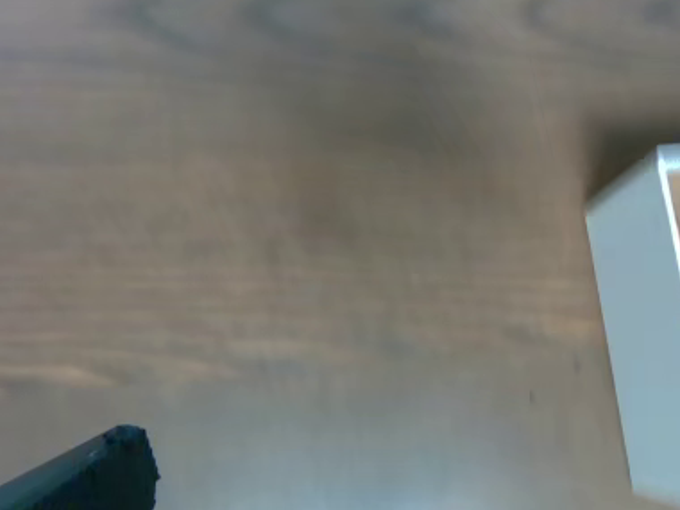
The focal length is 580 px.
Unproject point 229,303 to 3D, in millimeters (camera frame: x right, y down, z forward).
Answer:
(-67, 30, 377)

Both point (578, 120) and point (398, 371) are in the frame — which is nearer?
point (398, 371)

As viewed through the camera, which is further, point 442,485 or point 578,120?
point 578,120

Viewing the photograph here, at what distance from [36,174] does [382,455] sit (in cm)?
28.1

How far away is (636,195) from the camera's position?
31.3cm

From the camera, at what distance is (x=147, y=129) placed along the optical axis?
40.3 centimetres

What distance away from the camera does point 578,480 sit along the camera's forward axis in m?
0.35

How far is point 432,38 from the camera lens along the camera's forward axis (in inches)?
16.47

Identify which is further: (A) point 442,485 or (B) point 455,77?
(B) point 455,77

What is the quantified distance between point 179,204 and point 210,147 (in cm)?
4.3

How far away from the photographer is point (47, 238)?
1.272ft

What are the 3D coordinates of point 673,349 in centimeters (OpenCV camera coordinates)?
(17.4, 5.0, 28.3)

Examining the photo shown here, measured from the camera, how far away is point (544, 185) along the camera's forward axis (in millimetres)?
394

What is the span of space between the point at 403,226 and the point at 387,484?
0.16 m

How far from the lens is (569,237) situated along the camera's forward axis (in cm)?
38.6

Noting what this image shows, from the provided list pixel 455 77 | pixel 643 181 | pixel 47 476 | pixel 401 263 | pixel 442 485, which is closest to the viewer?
pixel 47 476

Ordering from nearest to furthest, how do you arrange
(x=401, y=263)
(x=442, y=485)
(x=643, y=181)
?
(x=643, y=181) < (x=442, y=485) < (x=401, y=263)

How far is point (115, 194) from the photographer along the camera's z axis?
1.291 ft

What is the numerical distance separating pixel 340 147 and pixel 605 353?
8.89 inches

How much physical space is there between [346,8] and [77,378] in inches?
11.95

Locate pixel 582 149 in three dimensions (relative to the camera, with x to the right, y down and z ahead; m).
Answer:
(0.175, -0.076, 0.400)

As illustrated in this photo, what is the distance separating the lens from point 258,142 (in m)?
0.40

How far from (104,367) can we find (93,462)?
0.995 feet
